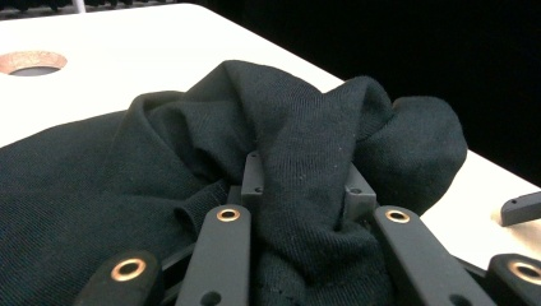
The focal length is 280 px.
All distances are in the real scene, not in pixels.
Pixel 393,36 and pixel 496,242 are 99.0 cm apart.
distance from pixel 129,18 to pixel 480,50 is roughly 101.3 cm
The image puts pixel 496,242 at a depth of 20.5 cm.
